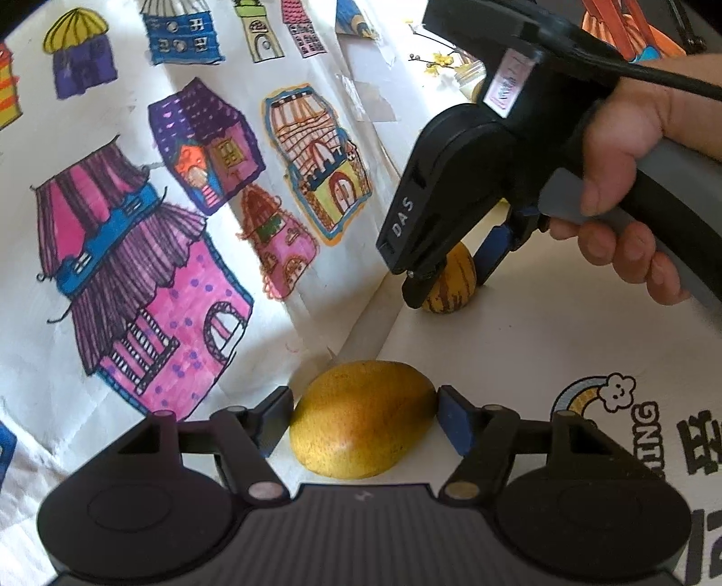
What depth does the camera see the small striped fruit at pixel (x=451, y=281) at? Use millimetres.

Approximately 211 mm.

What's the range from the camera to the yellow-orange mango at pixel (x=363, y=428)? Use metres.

It's 0.121 m away.

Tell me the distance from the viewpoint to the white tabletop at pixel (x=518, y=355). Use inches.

6.8 in or so.

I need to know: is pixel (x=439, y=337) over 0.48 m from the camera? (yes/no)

no

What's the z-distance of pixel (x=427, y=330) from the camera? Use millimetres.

Roughly 226 mm from the viewpoint.

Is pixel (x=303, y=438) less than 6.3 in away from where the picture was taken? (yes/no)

yes

